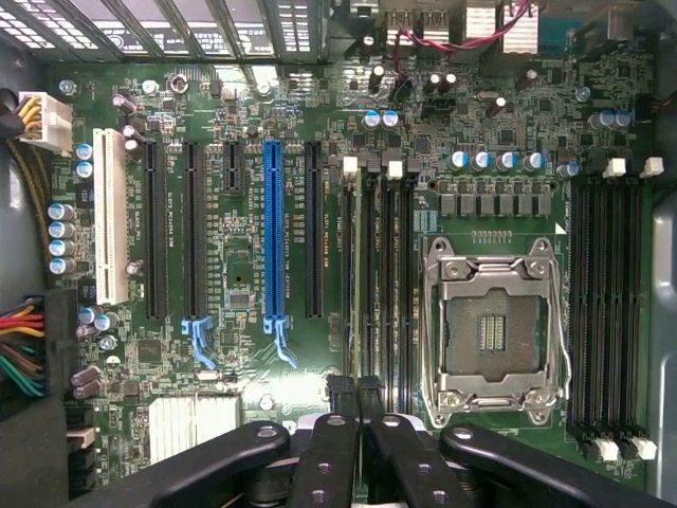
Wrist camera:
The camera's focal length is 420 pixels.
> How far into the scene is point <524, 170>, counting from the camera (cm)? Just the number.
22.3
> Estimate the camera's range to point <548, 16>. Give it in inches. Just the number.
8.0
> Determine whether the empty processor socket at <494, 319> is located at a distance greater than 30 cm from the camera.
no
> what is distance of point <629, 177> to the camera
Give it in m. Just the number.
0.212
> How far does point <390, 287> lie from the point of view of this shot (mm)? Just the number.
221
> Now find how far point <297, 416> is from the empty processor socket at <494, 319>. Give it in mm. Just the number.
118
